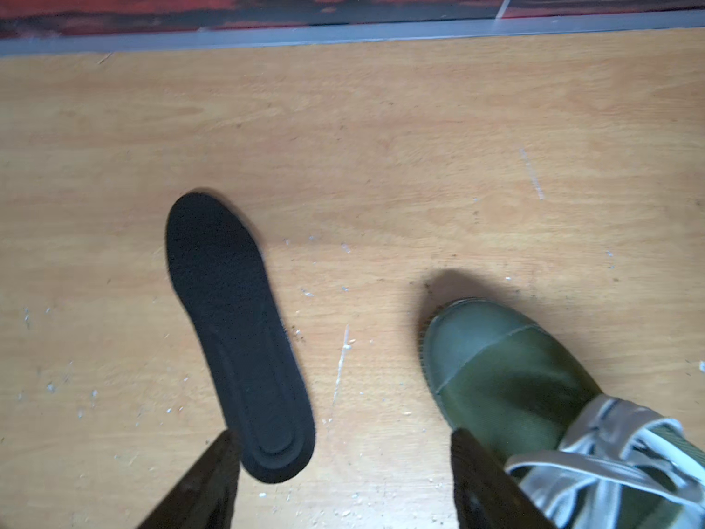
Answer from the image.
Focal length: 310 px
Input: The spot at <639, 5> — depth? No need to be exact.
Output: about 33 cm
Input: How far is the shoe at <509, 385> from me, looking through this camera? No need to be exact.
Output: about 22 cm
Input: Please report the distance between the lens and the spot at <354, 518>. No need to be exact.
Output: about 24 cm
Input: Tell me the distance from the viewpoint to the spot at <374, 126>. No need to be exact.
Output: about 30 cm
